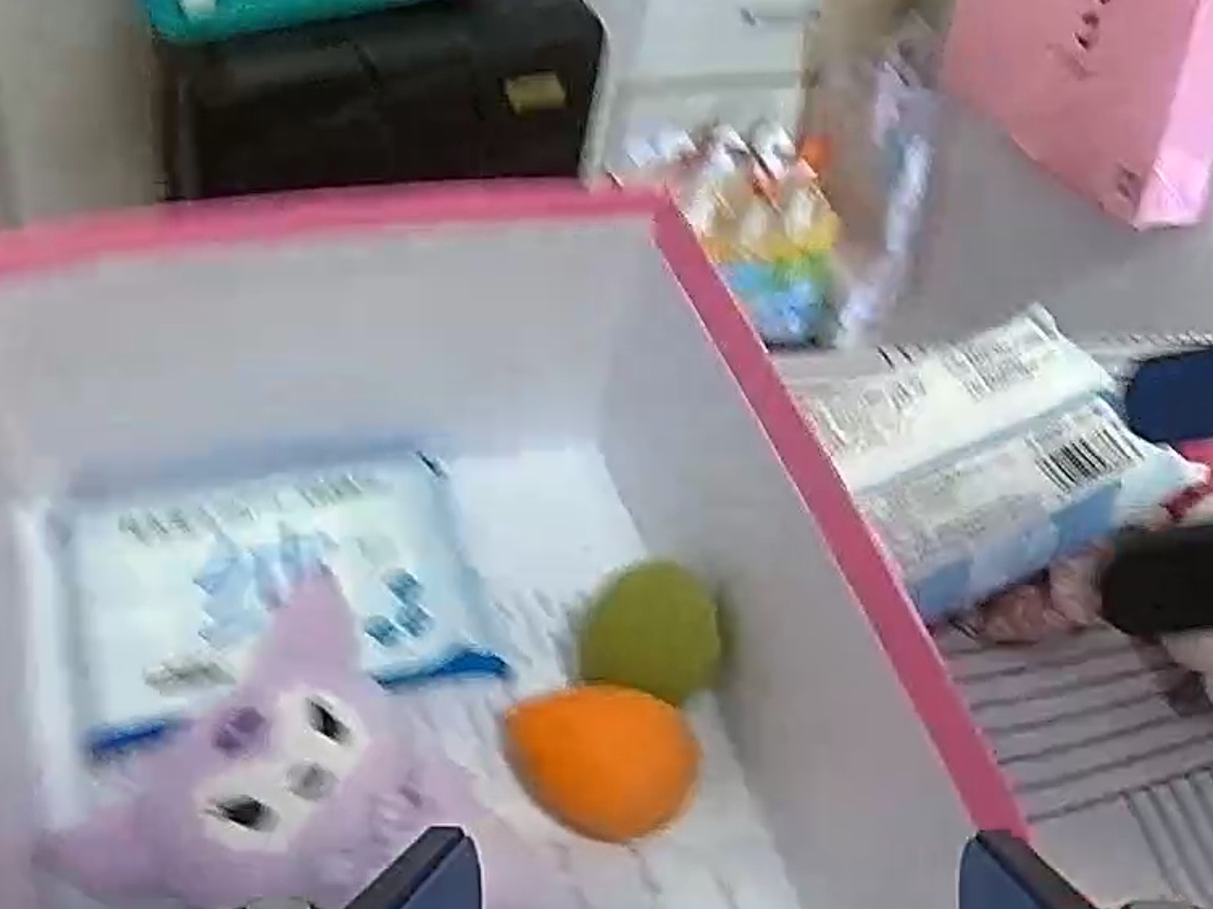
Q1. Scanning the photo bottom row first and moving up, which gets encountered later, the green sponge at (650,632) or the purple plush at (265,774)?
A1. the green sponge

Q2. If the photo were cut vertically halfway between the purple plush at (265,774) and the green sponge at (650,632), would the green sponge at (650,632) be on the left or right piece?
A2. right

Q3. Sweeping your eyes across the image from left to right, which do you reach first, the orange sponge at (602,761) or the purple plush at (265,774)?
A3. the purple plush

Q4. If this image were projected onto a thin screen and watched from in front of the screen, would the wipes pack at (265,581) appear to the left or right of the orange sponge at (602,761)?
A4. left

Q5. If the image were cropped to keep only x < width / 2, would the part of the pink bag at (1096,29) be cut out?
A5. yes

Q6. Pushing it away from the image centre, which direction does the pink bag at (1096,29) go: right or left?
A6. right

